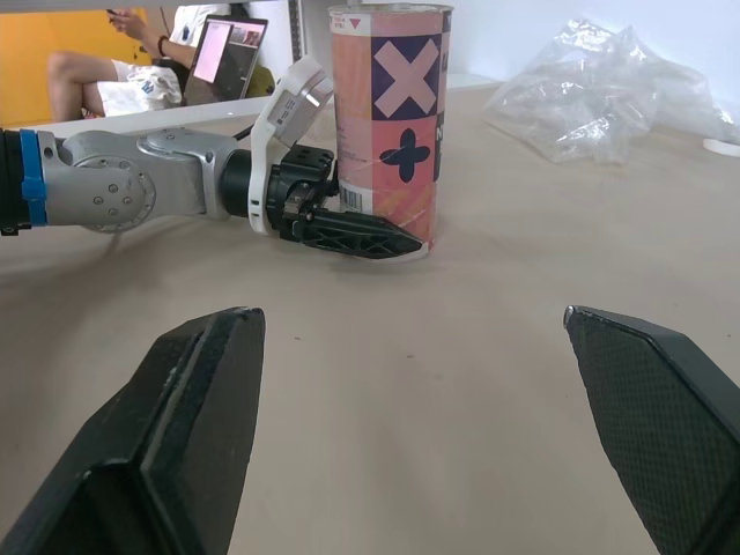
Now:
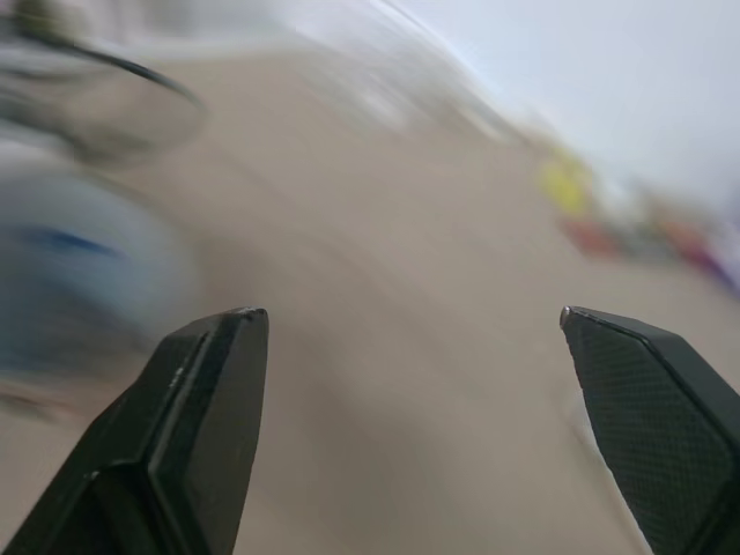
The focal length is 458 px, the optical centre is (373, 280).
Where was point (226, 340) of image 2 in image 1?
on the gripper
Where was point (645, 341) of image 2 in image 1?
on the gripper
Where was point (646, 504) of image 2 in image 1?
on the gripper
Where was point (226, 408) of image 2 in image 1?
on the gripper
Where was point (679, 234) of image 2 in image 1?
out of view
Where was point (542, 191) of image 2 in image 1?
out of view
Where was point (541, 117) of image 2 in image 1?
out of view
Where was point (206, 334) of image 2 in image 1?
on the gripper
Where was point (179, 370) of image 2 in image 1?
on the gripper
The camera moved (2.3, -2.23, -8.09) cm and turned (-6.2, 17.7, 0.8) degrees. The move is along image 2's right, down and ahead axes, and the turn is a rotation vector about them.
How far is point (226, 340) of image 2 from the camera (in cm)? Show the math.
In image 1: it moves with the camera, so can't triangulate
Depth ≈ 7.4 cm
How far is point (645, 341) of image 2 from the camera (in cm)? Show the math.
In image 1: it moves with the camera, so can't triangulate
Depth ≈ 7.3 cm
